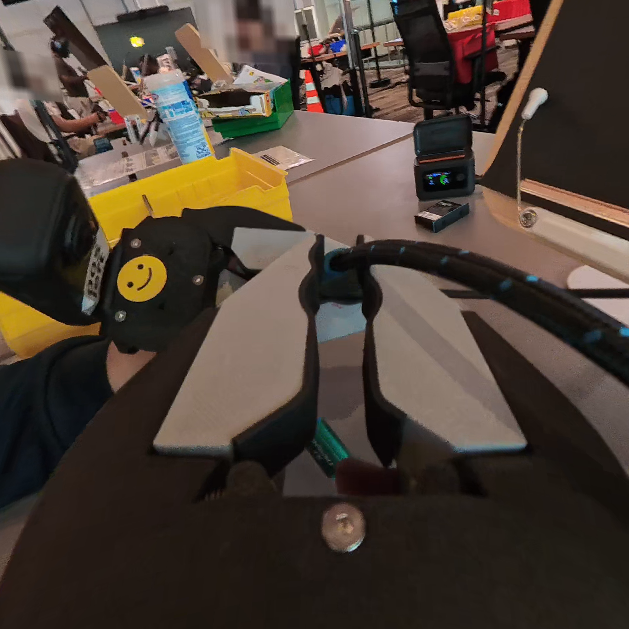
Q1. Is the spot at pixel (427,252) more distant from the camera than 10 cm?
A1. no

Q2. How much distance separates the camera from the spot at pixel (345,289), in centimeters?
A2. Maybe 18.3 cm.

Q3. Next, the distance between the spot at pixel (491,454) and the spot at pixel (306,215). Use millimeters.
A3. My estimate is 502 mm.

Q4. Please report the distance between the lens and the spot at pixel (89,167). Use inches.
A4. Roughly 49.8 in from the viewpoint.

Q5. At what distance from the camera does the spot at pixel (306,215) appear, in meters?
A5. 0.533 m or so.

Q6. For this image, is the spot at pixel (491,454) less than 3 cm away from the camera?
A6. no

